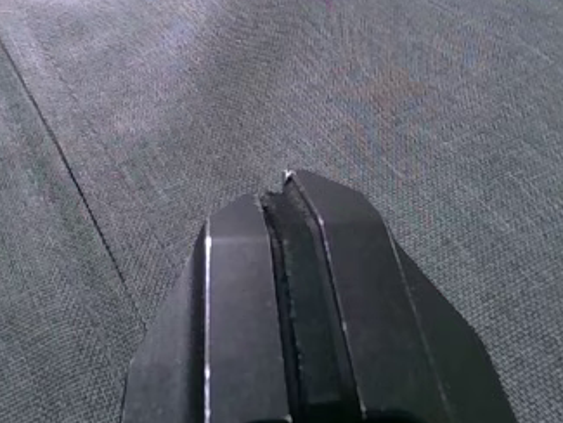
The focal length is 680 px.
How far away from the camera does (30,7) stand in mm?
187

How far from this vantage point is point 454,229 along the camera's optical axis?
12.1 centimetres

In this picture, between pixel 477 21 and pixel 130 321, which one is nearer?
pixel 130 321

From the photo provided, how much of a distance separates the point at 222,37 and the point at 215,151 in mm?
40

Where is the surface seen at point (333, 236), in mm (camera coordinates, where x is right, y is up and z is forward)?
(5, -3, 73)

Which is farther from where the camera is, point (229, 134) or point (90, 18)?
point (90, 18)

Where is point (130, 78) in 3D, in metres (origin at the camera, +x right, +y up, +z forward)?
(-0.035, 0.030, 0.152)

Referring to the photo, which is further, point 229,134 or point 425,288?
point 229,134

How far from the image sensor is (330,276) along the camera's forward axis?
0.224 ft

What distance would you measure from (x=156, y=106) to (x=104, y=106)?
1.2 centimetres

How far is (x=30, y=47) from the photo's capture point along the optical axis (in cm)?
17.0

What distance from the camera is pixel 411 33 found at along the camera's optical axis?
166 millimetres

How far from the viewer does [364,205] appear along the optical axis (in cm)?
8.0

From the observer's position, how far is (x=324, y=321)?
0.064m

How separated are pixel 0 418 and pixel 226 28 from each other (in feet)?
0.336

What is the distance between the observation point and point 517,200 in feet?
0.418

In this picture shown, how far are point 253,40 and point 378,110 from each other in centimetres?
3.7

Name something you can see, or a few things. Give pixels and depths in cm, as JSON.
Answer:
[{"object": "grey fabric", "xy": [440, 47], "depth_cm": 16.3}]
